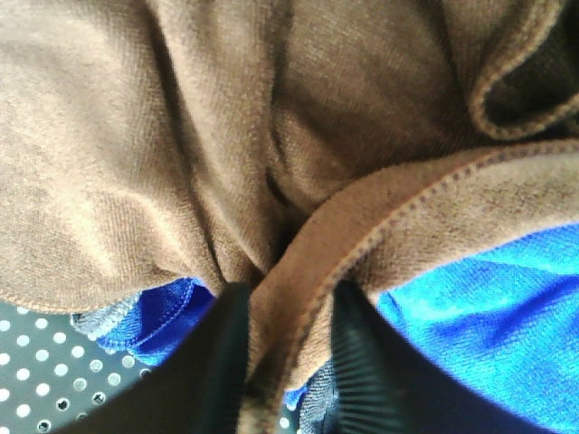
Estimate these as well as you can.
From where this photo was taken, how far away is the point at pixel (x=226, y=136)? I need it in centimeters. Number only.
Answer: 13.6
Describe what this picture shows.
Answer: A close-up of rumpled brown and bright blue cloths over a dark grey surface with rows of round holes, with blurry dark gripper fingers at the bottom.
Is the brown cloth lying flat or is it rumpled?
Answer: The brown cloth is rumpled, with several folds in it.
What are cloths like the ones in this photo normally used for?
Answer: They are normally used for drying or wiping things.
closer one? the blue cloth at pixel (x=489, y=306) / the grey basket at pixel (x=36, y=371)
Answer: blue cloth
